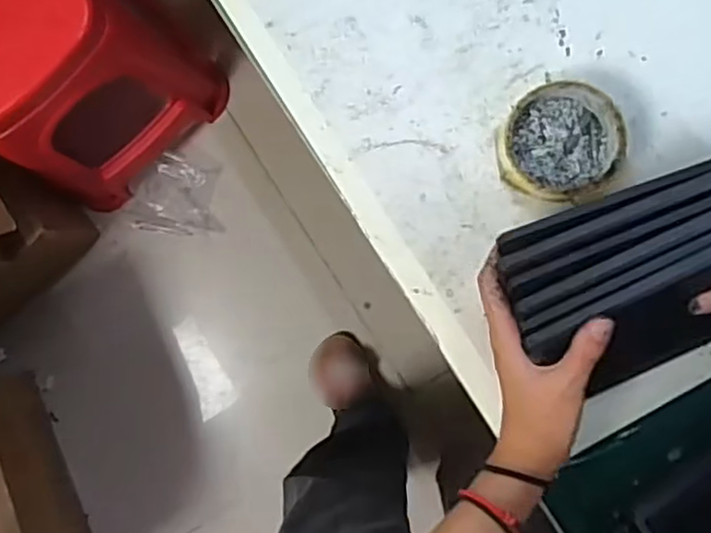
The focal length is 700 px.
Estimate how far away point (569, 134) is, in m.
0.506
